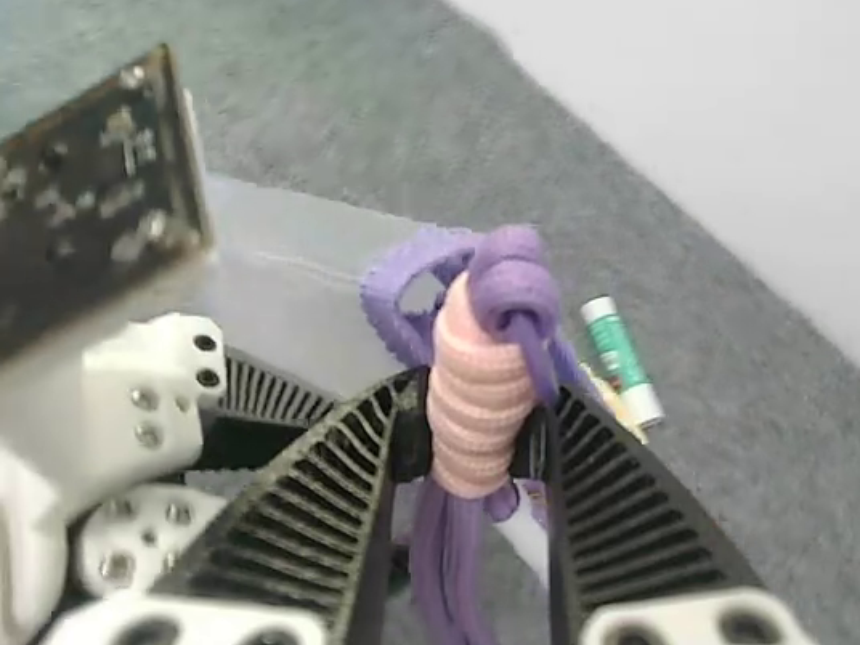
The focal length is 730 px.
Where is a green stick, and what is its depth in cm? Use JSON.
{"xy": [621, 358], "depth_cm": 44.1}
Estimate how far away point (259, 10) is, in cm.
54.9
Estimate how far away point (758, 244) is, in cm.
51.7
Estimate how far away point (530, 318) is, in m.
0.11
